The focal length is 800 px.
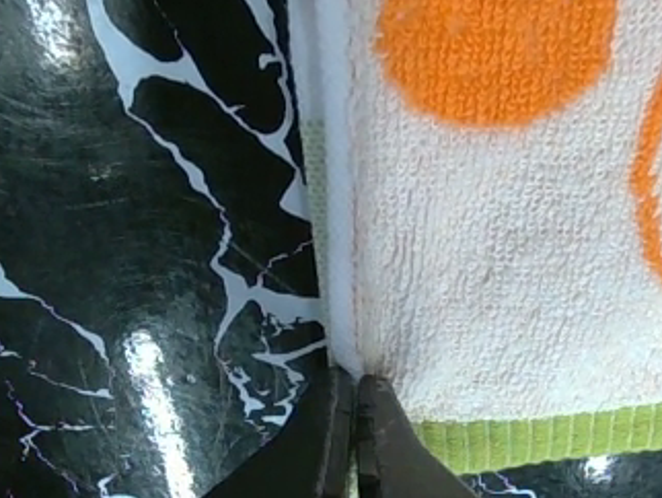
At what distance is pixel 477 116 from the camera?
113mm

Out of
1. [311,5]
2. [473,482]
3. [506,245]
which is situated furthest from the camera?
[473,482]

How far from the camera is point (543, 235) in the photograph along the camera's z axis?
0.125 meters

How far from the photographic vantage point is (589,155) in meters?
0.118

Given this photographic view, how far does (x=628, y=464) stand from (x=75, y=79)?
14.4 centimetres

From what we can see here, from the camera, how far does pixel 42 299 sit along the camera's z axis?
0.134 meters

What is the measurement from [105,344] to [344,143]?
5.8cm

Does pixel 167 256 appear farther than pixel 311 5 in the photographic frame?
Yes

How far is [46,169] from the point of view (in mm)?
120

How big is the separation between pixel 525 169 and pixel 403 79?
0.024 m

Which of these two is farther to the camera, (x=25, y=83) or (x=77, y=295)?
(x=77, y=295)

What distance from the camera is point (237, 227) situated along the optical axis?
0.130m

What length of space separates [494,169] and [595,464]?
9.3 centimetres

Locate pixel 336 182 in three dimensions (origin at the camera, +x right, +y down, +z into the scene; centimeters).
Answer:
(0.1, -1.0, 11.8)

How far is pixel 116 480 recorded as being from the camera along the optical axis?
0.531 ft

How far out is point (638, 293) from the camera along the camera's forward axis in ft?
0.441

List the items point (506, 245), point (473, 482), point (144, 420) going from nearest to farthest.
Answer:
point (506, 245)
point (144, 420)
point (473, 482)

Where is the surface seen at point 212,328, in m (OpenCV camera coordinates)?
(-0.021, 0.014, 0.142)

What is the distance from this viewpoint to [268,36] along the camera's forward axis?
4.41 inches

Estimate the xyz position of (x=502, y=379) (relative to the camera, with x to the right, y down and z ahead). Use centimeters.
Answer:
(3.1, 2.3, 14.2)

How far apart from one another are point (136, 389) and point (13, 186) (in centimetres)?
4.6

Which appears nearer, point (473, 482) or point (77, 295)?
point (77, 295)

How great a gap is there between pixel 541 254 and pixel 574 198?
0.011 metres
